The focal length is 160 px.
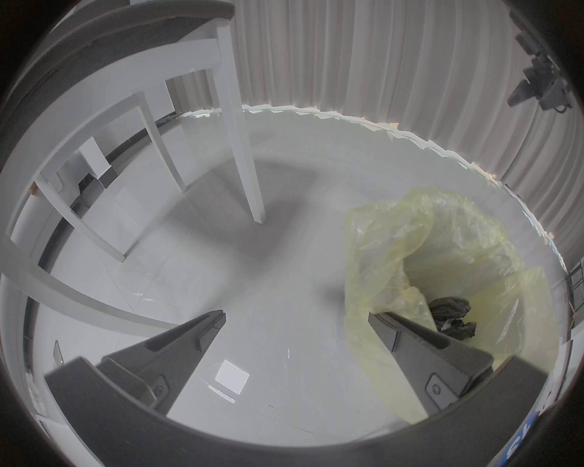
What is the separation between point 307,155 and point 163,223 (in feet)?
1.987

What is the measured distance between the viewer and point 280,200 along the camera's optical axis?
47.0 centimetres

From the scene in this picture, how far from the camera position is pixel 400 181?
0.535 meters

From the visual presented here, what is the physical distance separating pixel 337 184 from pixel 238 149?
364 mm

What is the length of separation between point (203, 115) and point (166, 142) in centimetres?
62.1

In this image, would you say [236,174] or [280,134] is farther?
[280,134]

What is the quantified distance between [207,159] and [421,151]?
1221 millimetres

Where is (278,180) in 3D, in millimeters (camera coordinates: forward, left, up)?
(528, 47, 187)

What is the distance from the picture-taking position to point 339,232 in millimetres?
401

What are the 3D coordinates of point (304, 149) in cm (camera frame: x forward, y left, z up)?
(65.9, -5.7, 38.4)

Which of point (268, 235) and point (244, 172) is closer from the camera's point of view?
point (244, 172)

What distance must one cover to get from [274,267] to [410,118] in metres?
1.294

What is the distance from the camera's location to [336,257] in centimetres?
36.0

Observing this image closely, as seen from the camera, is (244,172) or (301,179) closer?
(244,172)

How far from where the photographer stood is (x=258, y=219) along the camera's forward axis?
40.5 cm

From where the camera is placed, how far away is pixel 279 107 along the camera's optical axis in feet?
3.581

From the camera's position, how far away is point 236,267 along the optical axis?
350 mm

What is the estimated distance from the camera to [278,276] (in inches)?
13.30

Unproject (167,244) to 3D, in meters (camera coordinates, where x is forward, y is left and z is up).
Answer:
(0.386, 0.364, -0.030)

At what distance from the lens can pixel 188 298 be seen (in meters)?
0.305

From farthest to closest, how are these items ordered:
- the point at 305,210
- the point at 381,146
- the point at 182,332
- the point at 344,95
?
the point at 344,95
the point at 381,146
the point at 305,210
the point at 182,332

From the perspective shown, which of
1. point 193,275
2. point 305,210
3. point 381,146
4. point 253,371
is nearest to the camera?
point 253,371

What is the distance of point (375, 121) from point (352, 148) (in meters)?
0.524
